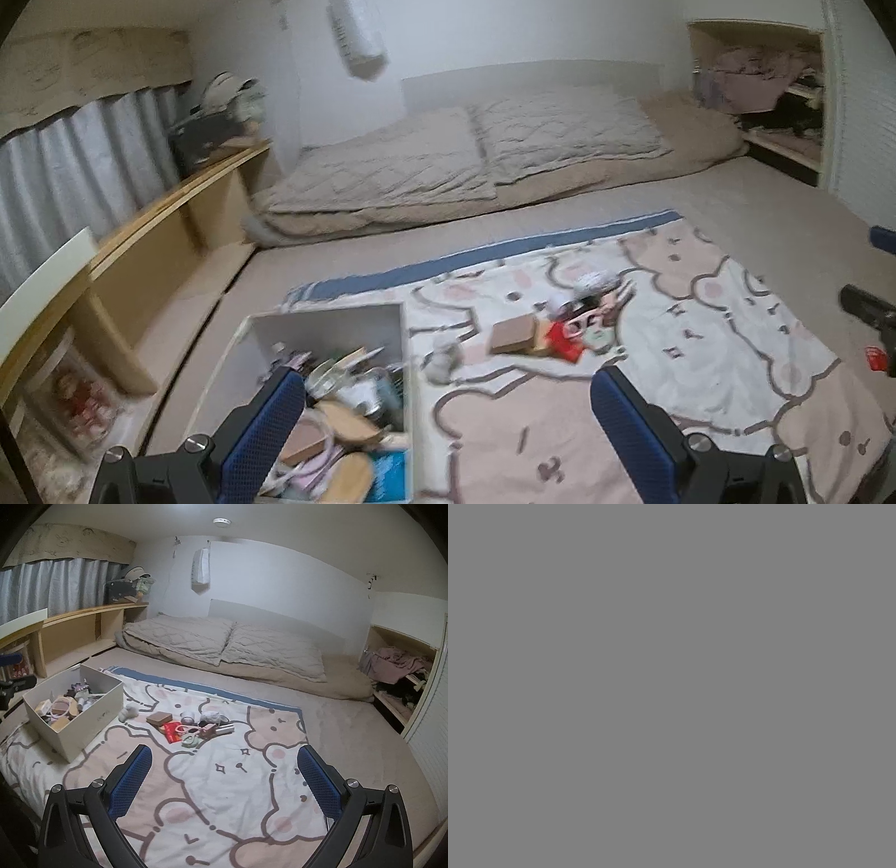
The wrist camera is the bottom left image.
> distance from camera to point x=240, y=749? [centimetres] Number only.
49.2
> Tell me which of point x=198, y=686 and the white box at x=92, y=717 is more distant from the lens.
point x=198, y=686
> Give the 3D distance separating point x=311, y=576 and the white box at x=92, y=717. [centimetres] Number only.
156.4
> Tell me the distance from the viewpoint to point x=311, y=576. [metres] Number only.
0.985
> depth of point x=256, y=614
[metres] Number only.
1.199
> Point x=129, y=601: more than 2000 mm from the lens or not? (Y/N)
N.
